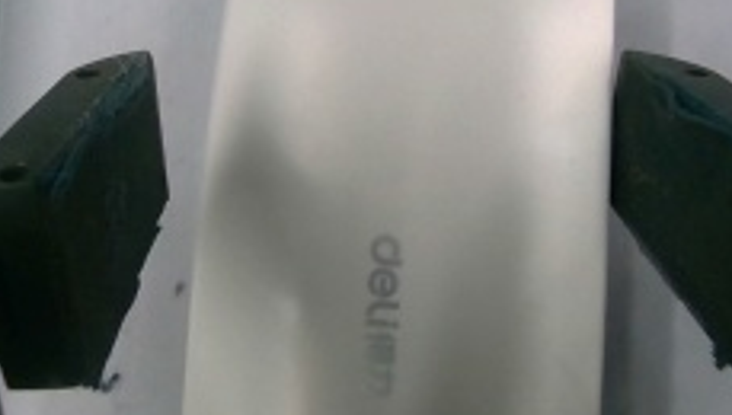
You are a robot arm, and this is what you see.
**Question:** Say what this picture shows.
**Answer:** A smooth, pale object with a grey deli logo lies between two dark gripper fingers on a light surface.

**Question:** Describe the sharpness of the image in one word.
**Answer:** Blurry

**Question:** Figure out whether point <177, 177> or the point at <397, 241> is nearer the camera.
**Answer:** point at <397, 241>

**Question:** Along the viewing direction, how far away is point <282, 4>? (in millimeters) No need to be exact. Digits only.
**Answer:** 108

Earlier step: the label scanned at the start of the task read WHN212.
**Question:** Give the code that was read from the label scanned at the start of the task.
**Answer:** The label read WHN212.

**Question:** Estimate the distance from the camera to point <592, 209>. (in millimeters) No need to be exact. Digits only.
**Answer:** 93

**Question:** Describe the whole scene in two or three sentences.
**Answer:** A pale, smooth object with straight sides runs down the middle of the view, with grey lettering printed sideways on it. A dark, worn gripper finger with bluish marks is on each side. The surface beneath is light grey, with a small dark speck near the left finger.

